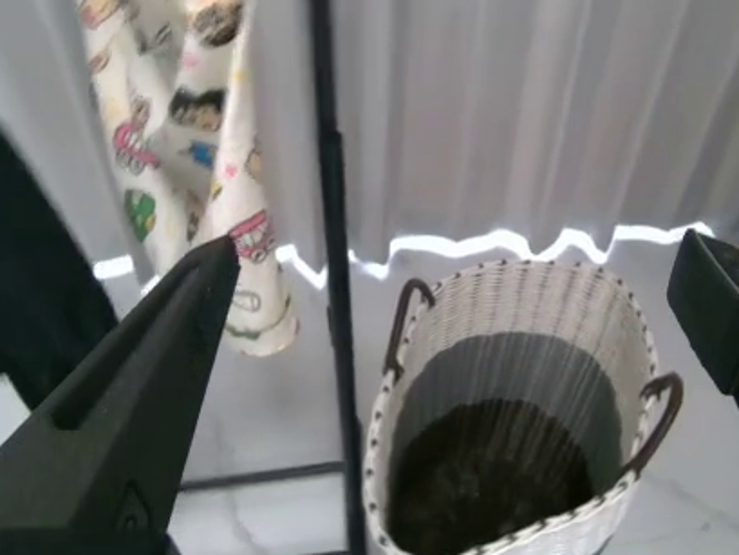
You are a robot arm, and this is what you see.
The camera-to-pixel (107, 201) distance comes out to 1.43 m.
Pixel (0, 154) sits 0.39 m from the camera.
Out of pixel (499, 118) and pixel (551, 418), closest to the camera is pixel (551, 418).
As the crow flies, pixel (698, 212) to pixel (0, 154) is 1.72 m.
